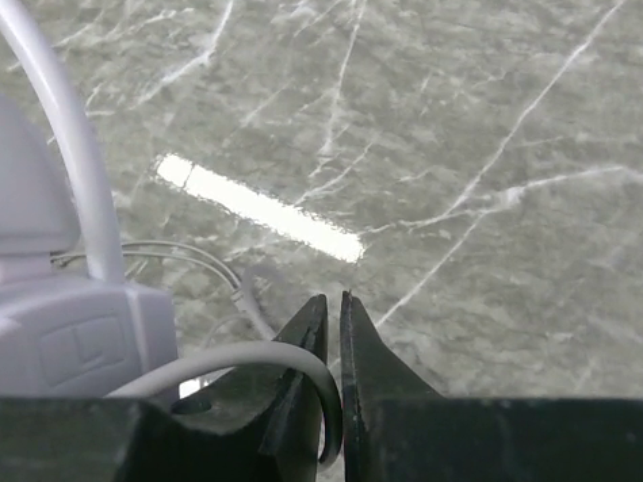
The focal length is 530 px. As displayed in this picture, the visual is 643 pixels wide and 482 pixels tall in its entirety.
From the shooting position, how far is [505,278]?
1.209 feet

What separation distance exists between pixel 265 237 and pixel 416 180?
0.393 ft

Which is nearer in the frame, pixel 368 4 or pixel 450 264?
pixel 450 264

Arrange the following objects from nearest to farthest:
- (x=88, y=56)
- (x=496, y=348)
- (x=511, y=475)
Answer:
1. (x=511, y=475)
2. (x=496, y=348)
3. (x=88, y=56)

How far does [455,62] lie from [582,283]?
0.615ft

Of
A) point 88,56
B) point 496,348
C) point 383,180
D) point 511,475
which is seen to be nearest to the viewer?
point 511,475

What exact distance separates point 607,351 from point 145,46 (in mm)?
425

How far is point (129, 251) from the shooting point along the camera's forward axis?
422 mm

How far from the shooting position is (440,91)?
0.398 m

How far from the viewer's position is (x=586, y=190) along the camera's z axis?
14.48 inches

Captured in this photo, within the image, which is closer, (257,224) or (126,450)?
(126,450)

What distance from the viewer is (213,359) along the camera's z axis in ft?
0.320

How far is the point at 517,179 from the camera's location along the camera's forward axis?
37.8cm

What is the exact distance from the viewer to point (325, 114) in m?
0.411

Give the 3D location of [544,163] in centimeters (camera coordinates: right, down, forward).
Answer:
(16.1, -5.6, 37.6)

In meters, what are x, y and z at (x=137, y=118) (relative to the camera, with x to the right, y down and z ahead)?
(-0.149, -0.099, 0.438)

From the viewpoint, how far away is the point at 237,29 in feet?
1.428

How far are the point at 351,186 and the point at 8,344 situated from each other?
0.324 metres

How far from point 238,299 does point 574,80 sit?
0.297 meters

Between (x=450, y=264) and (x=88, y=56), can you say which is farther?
(x=88, y=56)

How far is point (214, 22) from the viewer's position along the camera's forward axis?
44.0cm

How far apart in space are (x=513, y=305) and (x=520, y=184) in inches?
3.42

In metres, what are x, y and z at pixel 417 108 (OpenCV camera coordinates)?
(0.073, -0.100, 0.399)
